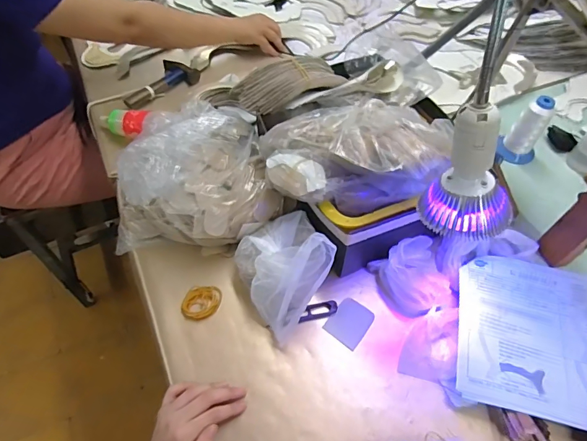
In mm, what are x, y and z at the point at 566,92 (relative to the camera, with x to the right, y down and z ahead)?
(530, -249, 790)

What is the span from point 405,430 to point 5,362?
3.817 ft

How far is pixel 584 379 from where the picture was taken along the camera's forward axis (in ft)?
1.643

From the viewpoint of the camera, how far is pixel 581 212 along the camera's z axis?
1.700 feet

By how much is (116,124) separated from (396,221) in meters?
0.510

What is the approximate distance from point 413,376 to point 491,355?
0.324ft

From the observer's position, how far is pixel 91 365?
3.765ft

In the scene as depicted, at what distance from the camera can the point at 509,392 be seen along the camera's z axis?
0.480 meters

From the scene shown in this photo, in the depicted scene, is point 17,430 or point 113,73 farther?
point 17,430

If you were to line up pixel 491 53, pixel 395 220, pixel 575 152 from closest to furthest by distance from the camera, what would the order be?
1. pixel 491 53
2. pixel 395 220
3. pixel 575 152

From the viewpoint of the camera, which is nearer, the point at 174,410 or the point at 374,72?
the point at 174,410

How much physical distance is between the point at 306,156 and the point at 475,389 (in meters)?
0.350

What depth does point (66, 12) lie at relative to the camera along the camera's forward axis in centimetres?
65.4

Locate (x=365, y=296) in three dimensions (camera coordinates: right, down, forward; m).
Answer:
(0.103, 0.110, 0.585)

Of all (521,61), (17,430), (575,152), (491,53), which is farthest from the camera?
(17,430)

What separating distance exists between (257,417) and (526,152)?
0.600 m

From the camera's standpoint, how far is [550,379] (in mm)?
495

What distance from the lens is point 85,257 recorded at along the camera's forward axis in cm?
125.3

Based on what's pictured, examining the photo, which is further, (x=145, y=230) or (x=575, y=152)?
(x=575, y=152)

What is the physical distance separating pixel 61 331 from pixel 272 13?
1049 mm

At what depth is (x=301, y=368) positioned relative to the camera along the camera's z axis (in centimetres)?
52.6

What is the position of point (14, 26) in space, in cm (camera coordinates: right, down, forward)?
(-53.2, -37.0, 77.5)

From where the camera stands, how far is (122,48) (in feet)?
2.881
